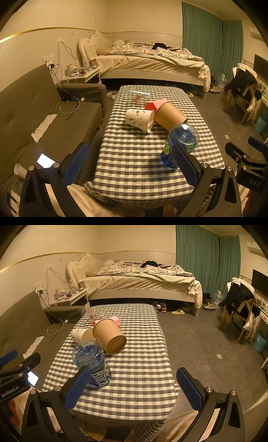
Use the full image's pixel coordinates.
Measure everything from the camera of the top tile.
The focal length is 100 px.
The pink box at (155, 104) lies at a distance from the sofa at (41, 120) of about 35.6 inches.
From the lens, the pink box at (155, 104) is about 13.7 inches away.
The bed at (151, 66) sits 53.8 inches from the camera.
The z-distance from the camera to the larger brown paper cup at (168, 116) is 11.7 inches.
